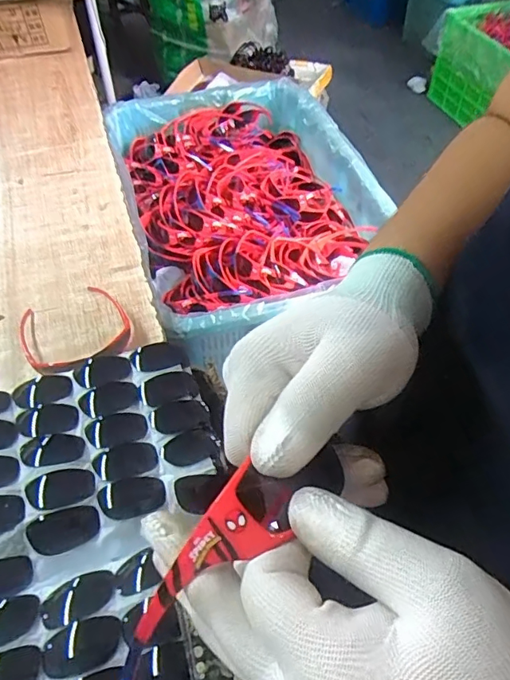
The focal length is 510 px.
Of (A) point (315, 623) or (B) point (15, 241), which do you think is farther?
(B) point (15, 241)

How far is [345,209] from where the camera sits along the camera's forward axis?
1038mm

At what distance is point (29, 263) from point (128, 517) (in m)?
0.475

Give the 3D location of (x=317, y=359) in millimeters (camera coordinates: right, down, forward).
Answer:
(26, 8, 209)

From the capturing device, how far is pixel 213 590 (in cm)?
19.1

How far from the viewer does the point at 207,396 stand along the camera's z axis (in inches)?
23.13

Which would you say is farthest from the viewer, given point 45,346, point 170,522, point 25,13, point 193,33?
point 193,33

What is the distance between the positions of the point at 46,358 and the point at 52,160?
1.464 feet

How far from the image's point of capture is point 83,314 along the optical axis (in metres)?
0.699

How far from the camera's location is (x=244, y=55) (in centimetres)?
213.2

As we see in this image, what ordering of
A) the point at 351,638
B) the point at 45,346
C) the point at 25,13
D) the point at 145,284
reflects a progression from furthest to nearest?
the point at 25,13 → the point at 145,284 → the point at 45,346 → the point at 351,638

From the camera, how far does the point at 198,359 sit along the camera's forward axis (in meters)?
0.822

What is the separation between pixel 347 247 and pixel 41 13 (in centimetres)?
83.3

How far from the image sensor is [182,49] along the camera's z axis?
2487mm

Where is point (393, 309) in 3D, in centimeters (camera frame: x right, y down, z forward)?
(6.4, -1.4, 23.8)

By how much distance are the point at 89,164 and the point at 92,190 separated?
82 millimetres

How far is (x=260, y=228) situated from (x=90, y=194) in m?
0.302

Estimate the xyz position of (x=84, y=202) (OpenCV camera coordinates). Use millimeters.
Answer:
(-282, -228, 848)

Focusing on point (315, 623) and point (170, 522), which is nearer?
point (315, 623)

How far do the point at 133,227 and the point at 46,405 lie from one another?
412 mm

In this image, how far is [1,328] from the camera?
2.239ft

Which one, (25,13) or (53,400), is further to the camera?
(25,13)

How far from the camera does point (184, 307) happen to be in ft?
2.597
